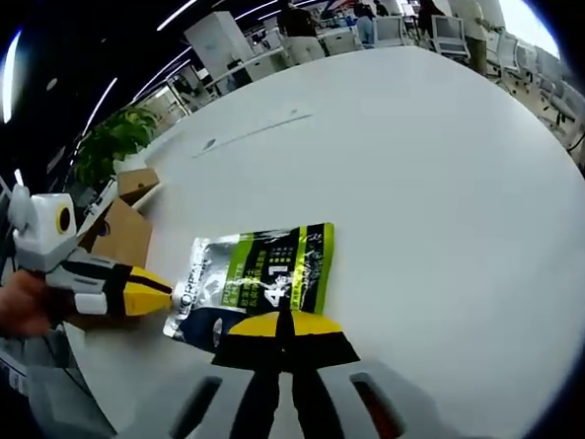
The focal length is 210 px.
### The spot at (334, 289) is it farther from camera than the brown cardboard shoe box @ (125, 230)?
no

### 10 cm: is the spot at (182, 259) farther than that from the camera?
yes

